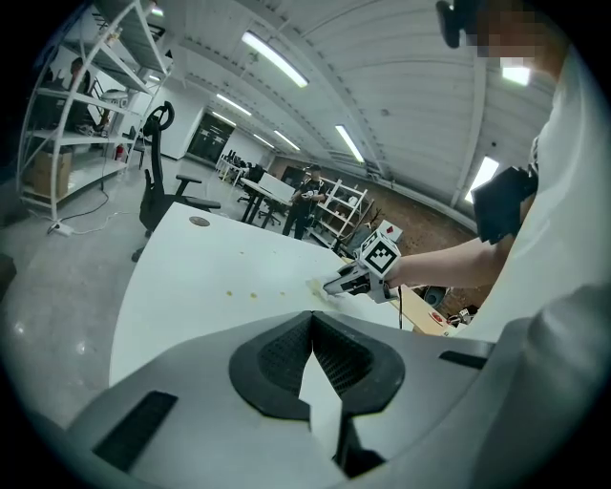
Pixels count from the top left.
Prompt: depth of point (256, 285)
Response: 27.1 centimetres

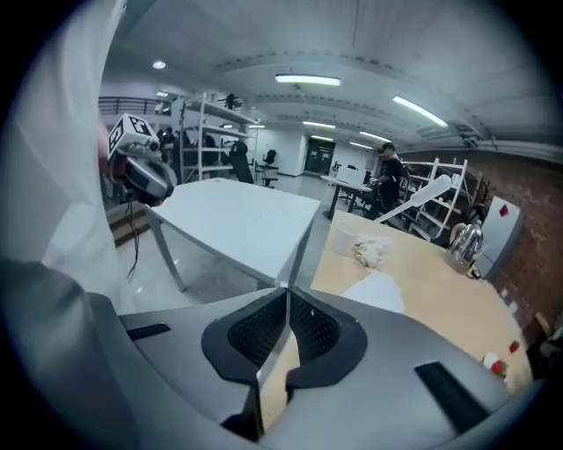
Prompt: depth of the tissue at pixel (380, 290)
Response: 23.0 centimetres

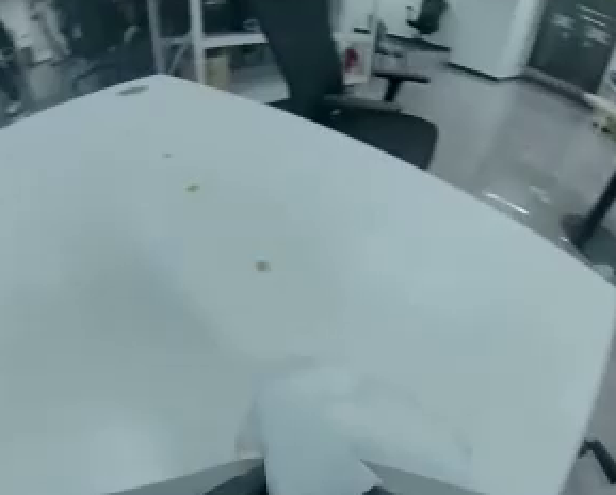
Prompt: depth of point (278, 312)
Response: 15.9 centimetres

